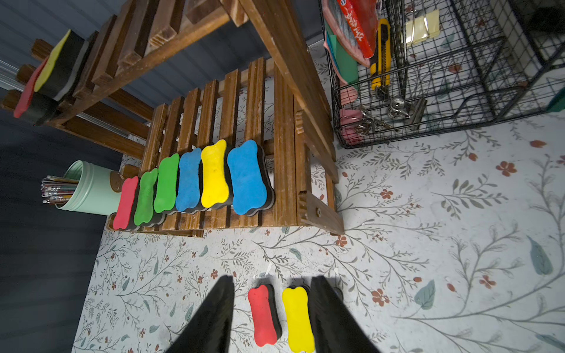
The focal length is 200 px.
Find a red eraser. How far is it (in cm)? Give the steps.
Position in the image: (262, 294)
Endpoints: (252, 317), (276, 313)
Size in the image = √((276 - 252)² + (317 - 313)²) = 24 px
True size ≈ 3.7 cm
Distance from the camera = focal length × true size / size in the image = 200 × 3.7 / 24 = 30.8 cm
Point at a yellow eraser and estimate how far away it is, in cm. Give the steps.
Position in the image: (216, 193)
Endpoints: (211, 145), (216, 204)
Size in the image = √((216 - 211)² + (204 - 145)²) = 59 px
True size ≈ 6.9 cm
Distance from the camera = focal length × true size / size in the image = 200 × 6.9 / 59 = 23.4 cm
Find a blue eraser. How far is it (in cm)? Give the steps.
Position in the image: (254, 194)
Endpoints: (246, 141), (254, 213)
Size in the image = √((254 - 246)² + (213 - 141)²) = 72 px
True size ≈ 7.3 cm
Distance from the camera = focal length × true size / size in the image = 200 × 7.3 / 72 = 20.3 cm
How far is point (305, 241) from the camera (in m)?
0.322
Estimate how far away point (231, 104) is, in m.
0.276
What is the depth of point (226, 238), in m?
0.397
